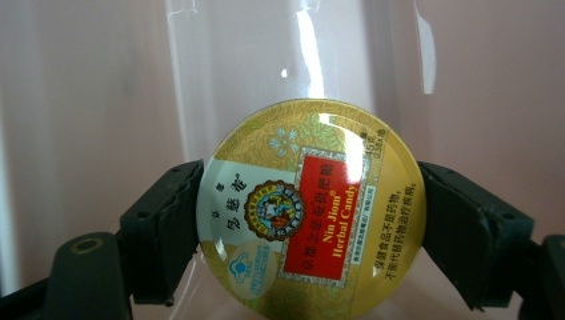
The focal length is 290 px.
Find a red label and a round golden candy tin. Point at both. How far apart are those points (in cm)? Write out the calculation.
Red label: at (316, 250), depth ~ 8.5 cm
Round golden candy tin: at (311, 216), depth ~ 8.3 cm
Difference in the image plane ~ 1.0 cm
Depth difference = 8.5 - 8.3 = 0.2 cm
Distance = sqrt(difference in the image plane**2 + depth difference**2) = sqrt(1.0**2 + 0.2**2) = 1.0 cm
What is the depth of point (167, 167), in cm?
18.2
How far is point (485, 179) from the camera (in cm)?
20.0
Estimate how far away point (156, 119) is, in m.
0.182
